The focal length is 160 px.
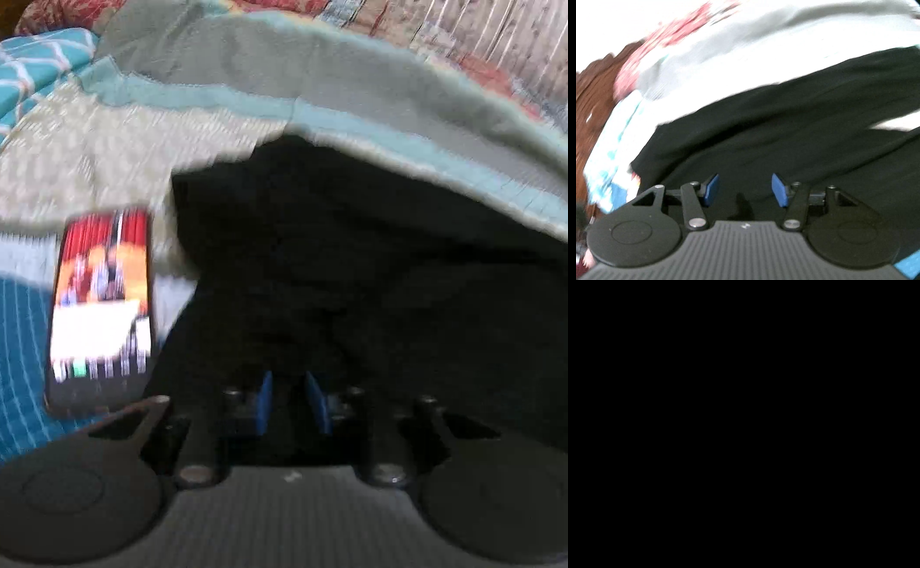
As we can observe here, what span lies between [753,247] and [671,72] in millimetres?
835

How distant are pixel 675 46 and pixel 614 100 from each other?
569mm

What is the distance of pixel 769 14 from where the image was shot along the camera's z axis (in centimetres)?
44.8

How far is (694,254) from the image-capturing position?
0.130 ft

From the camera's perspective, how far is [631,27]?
3.061ft

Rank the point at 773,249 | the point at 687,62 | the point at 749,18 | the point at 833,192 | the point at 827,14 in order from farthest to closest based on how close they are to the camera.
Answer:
1. the point at 687,62
2. the point at 749,18
3. the point at 827,14
4. the point at 833,192
5. the point at 773,249

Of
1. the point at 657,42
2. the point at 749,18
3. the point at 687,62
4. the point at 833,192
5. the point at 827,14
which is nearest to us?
the point at 833,192

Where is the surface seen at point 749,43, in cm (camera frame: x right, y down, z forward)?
(2.3, -35.4, 53.0)

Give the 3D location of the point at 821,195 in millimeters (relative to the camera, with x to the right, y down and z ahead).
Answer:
(45, 33, 82)

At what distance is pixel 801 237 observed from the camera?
47 mm

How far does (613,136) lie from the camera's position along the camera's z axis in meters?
0.61

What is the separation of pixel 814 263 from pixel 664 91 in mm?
840

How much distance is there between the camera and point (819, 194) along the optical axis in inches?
3.31

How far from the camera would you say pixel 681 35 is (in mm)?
786

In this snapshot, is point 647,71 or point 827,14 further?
point 647,71

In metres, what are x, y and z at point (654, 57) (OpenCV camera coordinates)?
(-0.503, -0.459, 0.727)

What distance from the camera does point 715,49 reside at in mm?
598

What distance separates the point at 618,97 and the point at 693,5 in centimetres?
93.2

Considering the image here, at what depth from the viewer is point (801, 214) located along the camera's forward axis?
6.1cm

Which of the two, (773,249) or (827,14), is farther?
(827,14)

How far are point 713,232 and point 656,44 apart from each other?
3.805ft

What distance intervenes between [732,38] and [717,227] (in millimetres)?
656

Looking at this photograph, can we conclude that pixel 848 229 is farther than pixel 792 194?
No
